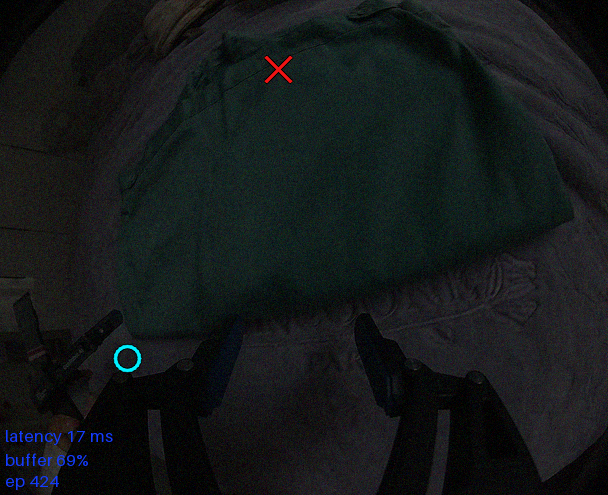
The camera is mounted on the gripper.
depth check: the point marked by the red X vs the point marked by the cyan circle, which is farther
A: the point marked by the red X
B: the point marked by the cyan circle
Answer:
B
